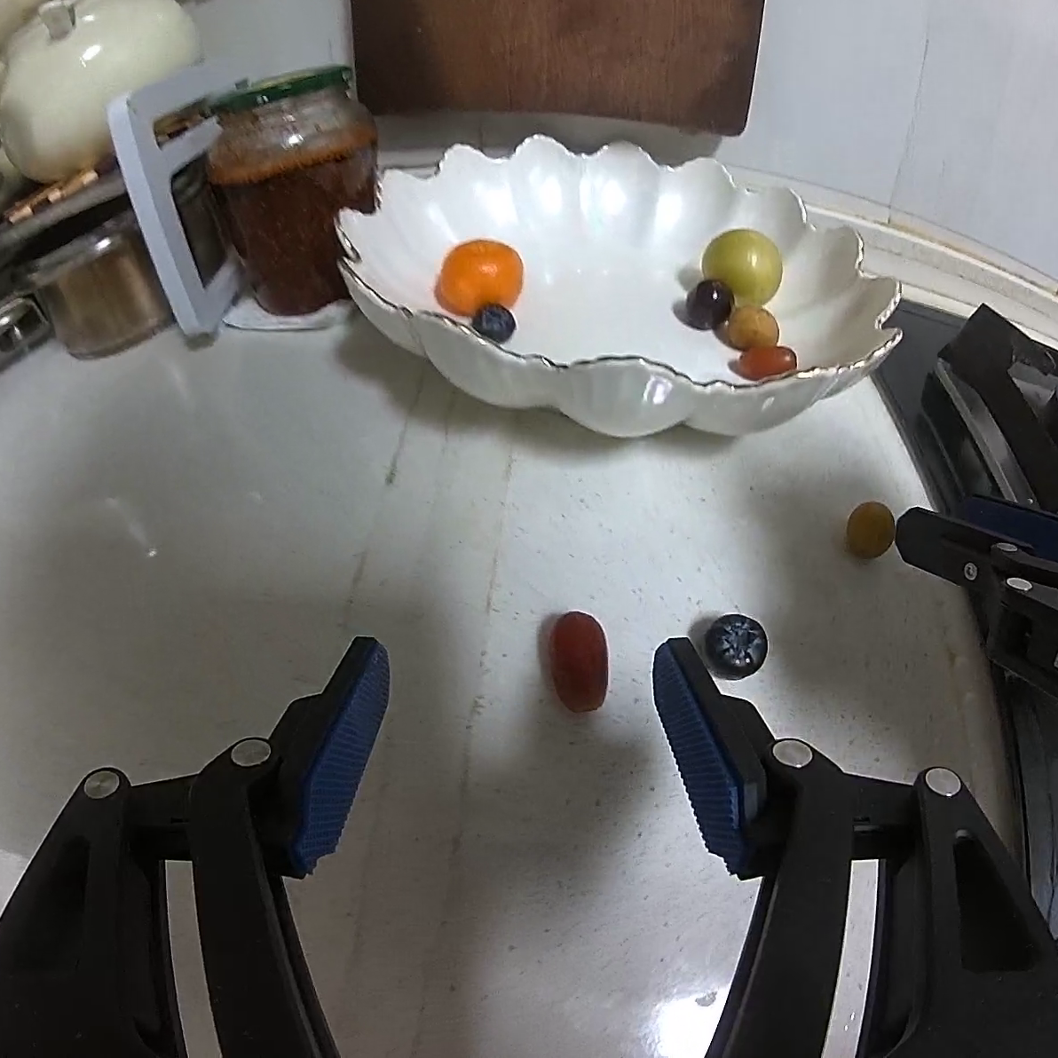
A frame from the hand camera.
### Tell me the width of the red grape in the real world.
1.7cm

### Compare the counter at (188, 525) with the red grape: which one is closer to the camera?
The red grape

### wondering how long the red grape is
3.1cm

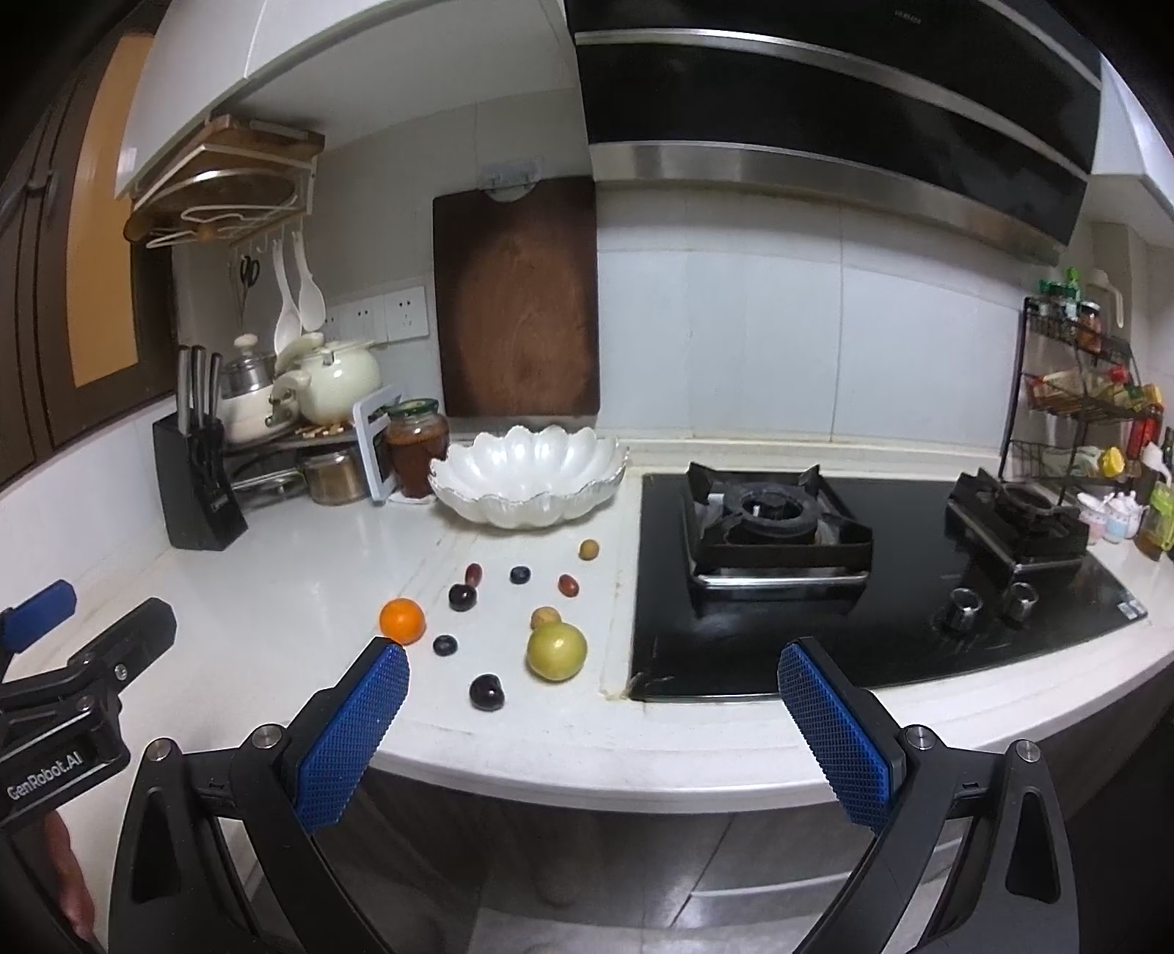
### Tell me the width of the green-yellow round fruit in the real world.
4.7cm

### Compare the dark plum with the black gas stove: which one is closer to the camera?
The dark plum

